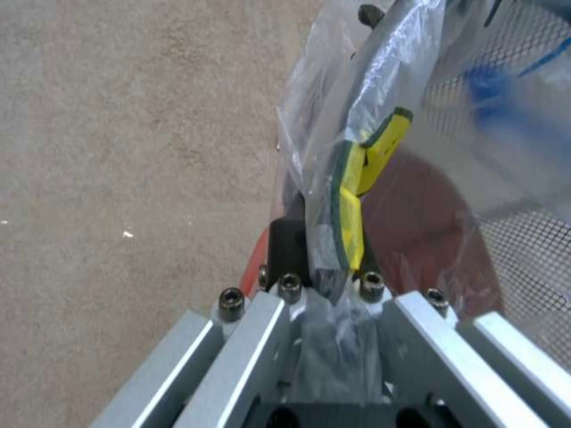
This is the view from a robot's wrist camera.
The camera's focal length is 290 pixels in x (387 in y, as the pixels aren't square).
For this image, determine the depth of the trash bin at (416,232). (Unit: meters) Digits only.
0.219
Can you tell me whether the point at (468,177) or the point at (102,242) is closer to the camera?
point at (468,177)
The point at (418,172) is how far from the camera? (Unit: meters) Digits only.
0.207
